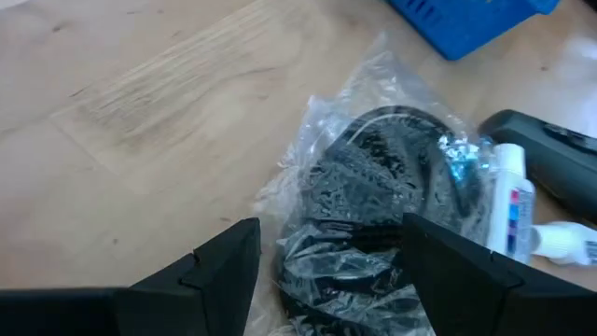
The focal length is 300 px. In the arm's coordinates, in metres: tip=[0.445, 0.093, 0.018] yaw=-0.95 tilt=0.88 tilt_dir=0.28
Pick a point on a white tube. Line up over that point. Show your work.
White tube: at (508, 210)
Where the gripper would land: (311, 234)
Offset right in the picture: about 0.105 m
Offset up in the picture: about 0.018 m
Picture right, in the arm's axes = (cos(yaw), sin(yaw)) = (cos(-0.95), sin(-0.95)) = (0.582, -0.813)
Picture up, in the arm's axes = (-sin(yaw), cos(yaw)) = (0.813, 0.582)
Move = offset right * picture right + offset up * picture up = 0.105 * (0.582, -0.813) + 0.018 * (0.813, 0.582) = (0.076, -0.075) m
Target = tip + move = (0.445, 0.093) + (0.076, -0.075) = (0.521, 0.018) m
Distance to move = sqrt(0.076^2 + (-0.075)^2) = 0.107 m
Lined up before moving (within 0.02 m)? 0.107 >= 0.02, so no
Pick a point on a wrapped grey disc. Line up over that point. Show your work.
Wrapped grey disc: at (373, 215)
Where the gripper would land: (311, 234)
Offset right in the picture: about 0.026 m
Offset up in the picture: about 0.009 m
Picture right, in the arm's axes = (cos(yaw), sin(yaw)) = (cos(-0.95), sin(-0.95)) = (0.582, -0.813)
Picture up, in the arm's axes = (-sin(yaw), cos(yaw)) = (0.813, 0.582)
Move = offset right * picture right + offset up * picture up = 0.026 * (0.582, -0.813) + 0.009 * (0.813, 0.582) = (0.022, -0.016) m
Target = tip + move = (0.445, 0.093) + (0.022, -0.016) = (0.467, 0.077) m
Distance to move = sqrt(0.022^2 + (-0.016)^2) = 0.027 m
Lined up before moving (within 0.02 m)? 0.027 >= 0.02, so no
